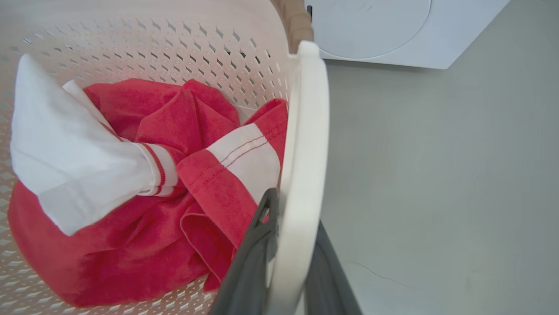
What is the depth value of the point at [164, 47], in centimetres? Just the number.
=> 18.8
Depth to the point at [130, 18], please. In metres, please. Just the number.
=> 0.171
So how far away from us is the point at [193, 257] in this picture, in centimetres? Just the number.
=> 15.7
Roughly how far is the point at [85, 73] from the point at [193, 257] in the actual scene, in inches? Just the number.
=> 8.0
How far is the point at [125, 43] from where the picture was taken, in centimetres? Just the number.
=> 18.9
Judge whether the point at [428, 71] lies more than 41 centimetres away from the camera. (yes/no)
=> no
